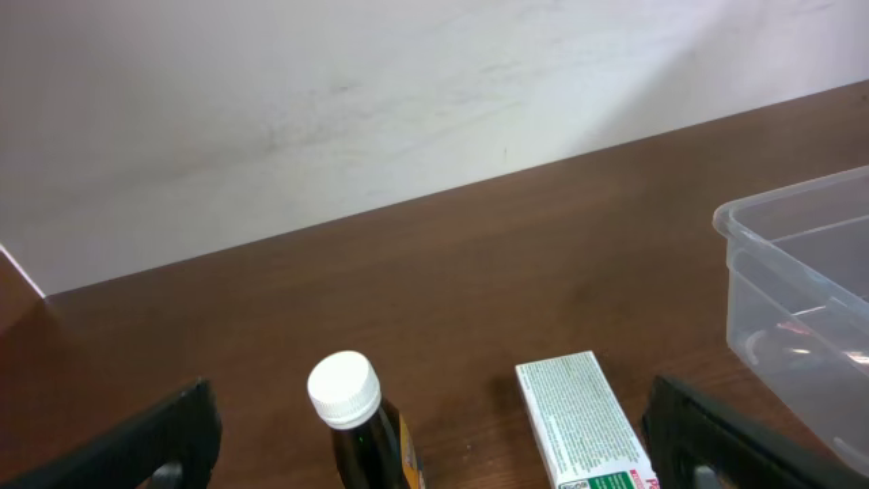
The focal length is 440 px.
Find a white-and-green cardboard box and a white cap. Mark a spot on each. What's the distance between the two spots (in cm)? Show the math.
White-and-green cardboard box: pixel (592, 454), depth ≈ 22.8 cm
White cap: pixel (342, 379), depth ≈ 17.4 cm
Gap across the image ≈ 13.1 cm
Depth gap = 22.8 − 17.4 = 5.4 cm
Straight-line distance = √(gap across the image² + depth gap²) = √(13.1² + 5.4²) = 14.2 cm
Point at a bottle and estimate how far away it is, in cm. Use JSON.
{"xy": [372, 446], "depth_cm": 18.4}
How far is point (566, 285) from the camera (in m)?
0.395
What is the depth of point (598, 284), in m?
0.386
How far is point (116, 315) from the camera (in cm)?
55.6
